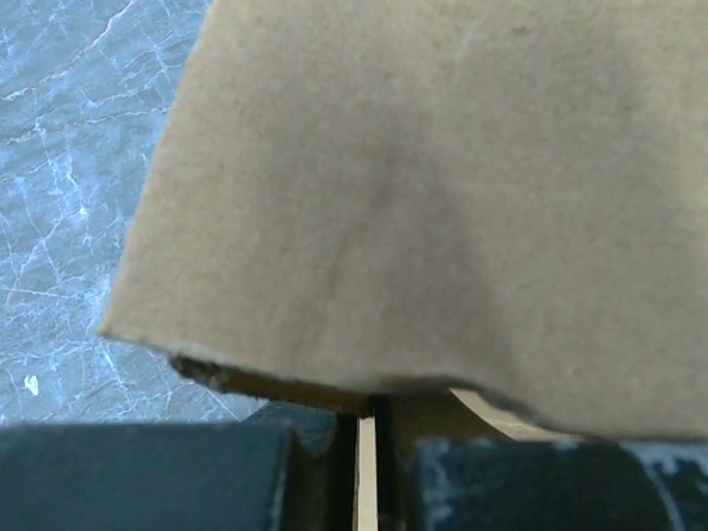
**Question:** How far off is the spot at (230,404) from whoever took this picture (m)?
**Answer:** 0.240

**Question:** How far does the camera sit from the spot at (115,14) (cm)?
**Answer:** 29.6

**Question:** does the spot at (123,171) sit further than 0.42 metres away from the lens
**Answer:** No.

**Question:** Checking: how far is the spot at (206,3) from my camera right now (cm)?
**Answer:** 28.4

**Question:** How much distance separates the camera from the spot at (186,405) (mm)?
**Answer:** 244

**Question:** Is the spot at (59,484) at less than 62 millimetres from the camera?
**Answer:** Yes.

